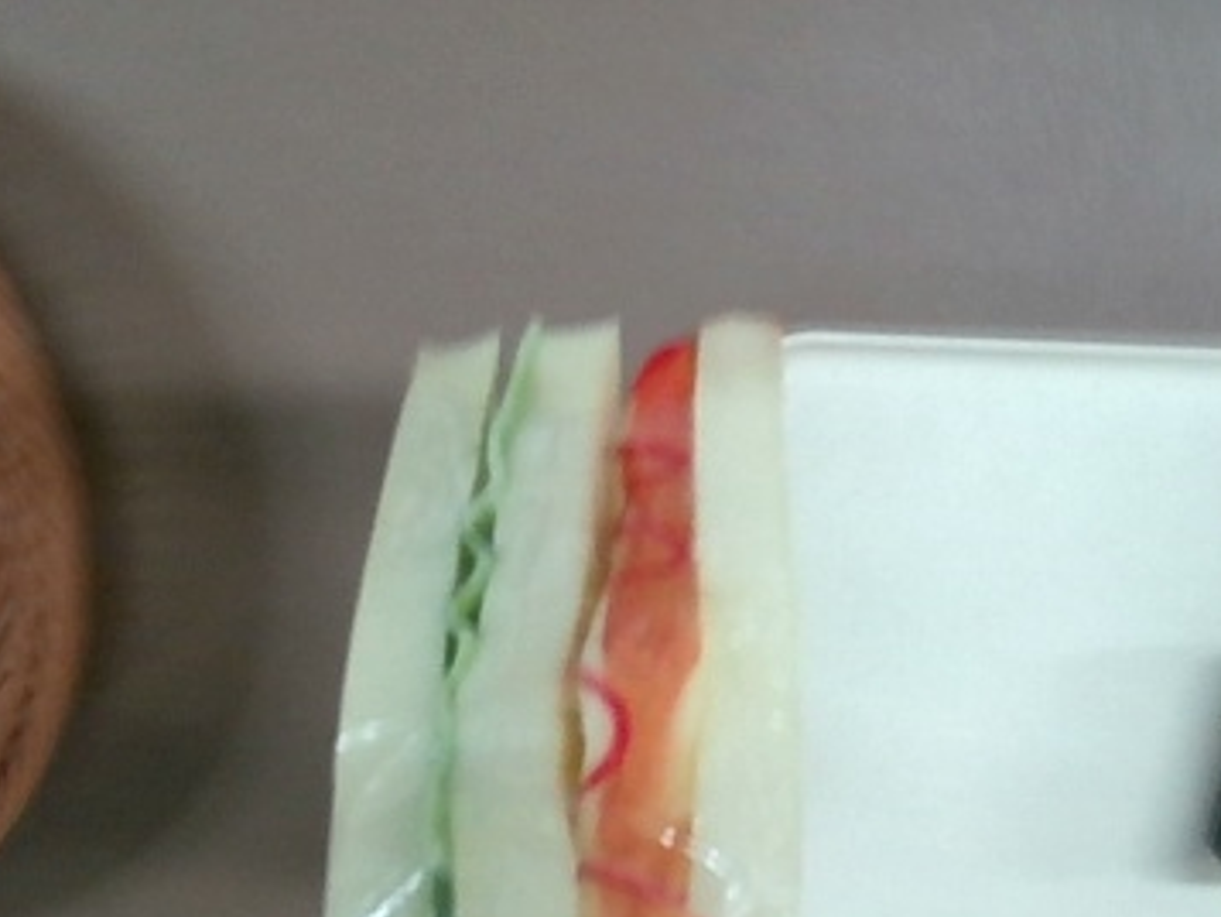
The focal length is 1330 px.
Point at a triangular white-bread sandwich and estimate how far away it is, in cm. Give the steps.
Pixel: (562, 822)
Edge pixels: (333, 869), (795, 869)
Span in the image = 795 - 333 = 462 px
Real span ≈ 4.5 cm
Depth = focal length × real span / span in the image = 1330 × 4.5 / 462 = 13.0 cm
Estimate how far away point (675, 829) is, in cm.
13.0
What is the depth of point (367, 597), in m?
0.142
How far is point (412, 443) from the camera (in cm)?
15.2
